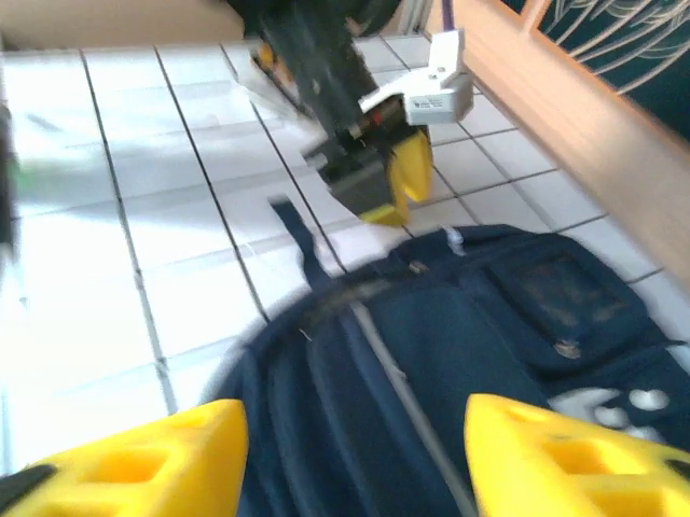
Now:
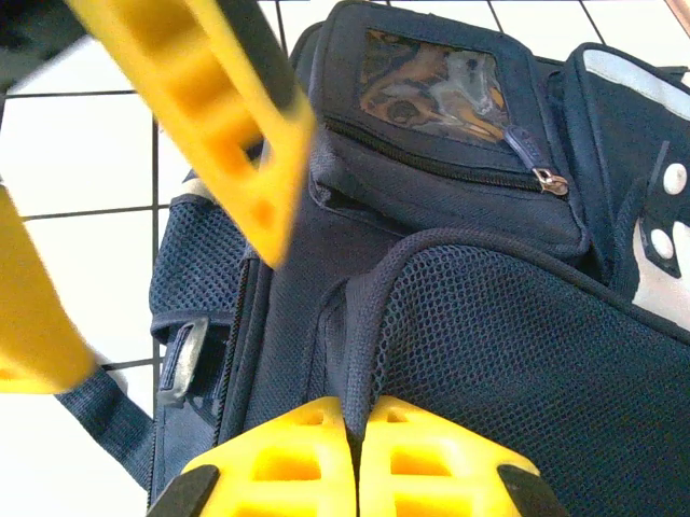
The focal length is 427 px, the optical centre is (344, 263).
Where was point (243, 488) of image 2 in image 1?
on the gripper
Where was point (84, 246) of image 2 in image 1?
[203, 279]
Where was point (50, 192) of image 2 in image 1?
[170, 254]
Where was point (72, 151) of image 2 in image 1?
[174, 230]
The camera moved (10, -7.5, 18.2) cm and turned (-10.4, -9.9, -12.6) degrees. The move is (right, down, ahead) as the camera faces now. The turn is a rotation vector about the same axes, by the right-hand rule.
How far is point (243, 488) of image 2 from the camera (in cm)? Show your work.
Match in image 1: it moves with the camera, so can't triangulate
Depth by eye ≈ 5.8 cm
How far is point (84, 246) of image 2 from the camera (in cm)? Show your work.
Match in image 1: (203, 279)
Lens distortion: small
With the camera's turn undone = (203, 279) rotated by (10.4, 9.9, 12.6) degrees = (288, 180)
Shift in x = 288 - 84 = 204 px
Pixels from centre = 288 - 344 = -56 px
Depth = (focal length * move right - pixels from centre * move ahead) / shift = (427 * 10 - (-56) * 18.2) / 204 = (4270 - (-1019.2)) / 204 = 5289.2 / 204 = 25.9 cm
